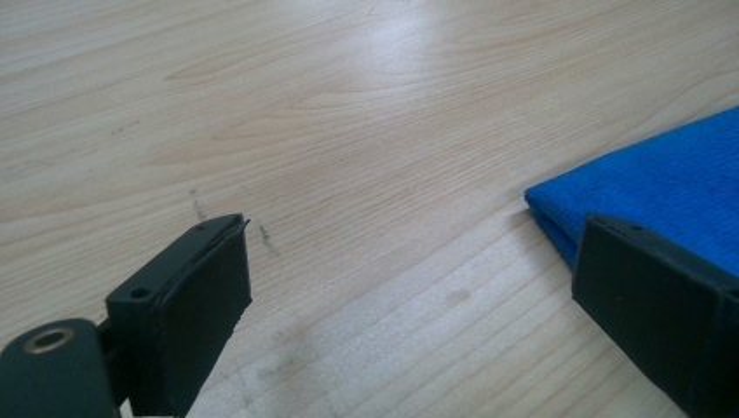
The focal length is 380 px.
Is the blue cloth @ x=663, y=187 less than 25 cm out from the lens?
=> Yes
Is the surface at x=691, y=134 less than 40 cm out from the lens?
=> Yes
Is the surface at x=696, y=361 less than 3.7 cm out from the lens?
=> No
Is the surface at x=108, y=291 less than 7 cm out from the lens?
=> No
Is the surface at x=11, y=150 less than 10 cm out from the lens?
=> No
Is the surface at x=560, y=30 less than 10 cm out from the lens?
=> No
